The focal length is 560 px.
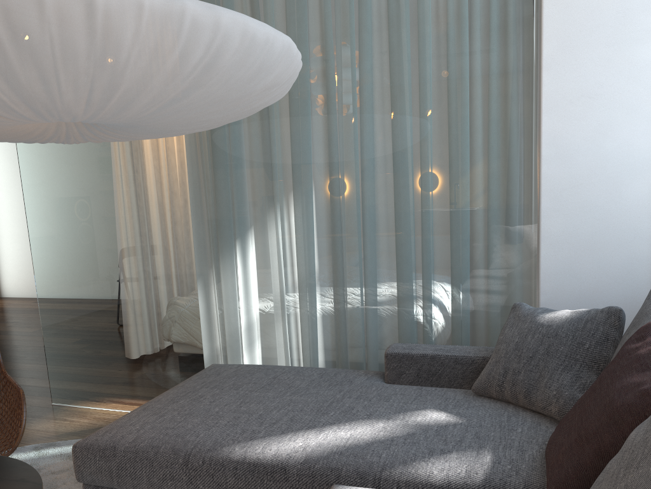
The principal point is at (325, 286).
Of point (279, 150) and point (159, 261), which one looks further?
point (159, 261)

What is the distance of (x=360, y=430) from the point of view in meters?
1.87

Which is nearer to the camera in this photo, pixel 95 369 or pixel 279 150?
pixel 279 150

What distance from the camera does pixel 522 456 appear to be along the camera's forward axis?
64.2 inches

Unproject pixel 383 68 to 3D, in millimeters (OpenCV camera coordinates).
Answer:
(260, -974, 2512)

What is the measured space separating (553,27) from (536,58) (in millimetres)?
128

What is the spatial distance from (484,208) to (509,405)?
2.94ft

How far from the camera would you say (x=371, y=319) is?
2736 millimetres

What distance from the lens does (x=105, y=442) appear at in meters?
1.96

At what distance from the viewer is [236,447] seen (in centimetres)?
182

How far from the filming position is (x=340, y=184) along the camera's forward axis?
2672 millimetres

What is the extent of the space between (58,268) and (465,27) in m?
2.57

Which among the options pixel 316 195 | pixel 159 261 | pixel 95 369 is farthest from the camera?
pixel 95 369

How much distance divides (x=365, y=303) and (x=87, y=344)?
176 centimetres

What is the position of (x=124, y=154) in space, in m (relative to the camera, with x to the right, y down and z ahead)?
(-1.09, -0.72, 3.05)

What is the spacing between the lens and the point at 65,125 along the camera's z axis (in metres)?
1.83

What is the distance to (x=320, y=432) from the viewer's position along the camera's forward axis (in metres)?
1.87

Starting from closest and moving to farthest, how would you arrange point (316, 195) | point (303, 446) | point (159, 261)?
point (303, 446) → point (316, 195) → point (159, 261)

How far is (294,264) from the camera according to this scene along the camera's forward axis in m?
2.82

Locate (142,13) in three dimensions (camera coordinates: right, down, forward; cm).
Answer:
(-37, -55, 114)

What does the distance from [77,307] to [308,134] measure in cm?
176

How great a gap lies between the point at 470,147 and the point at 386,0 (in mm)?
739

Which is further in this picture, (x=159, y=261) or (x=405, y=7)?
(x=159, y=261)
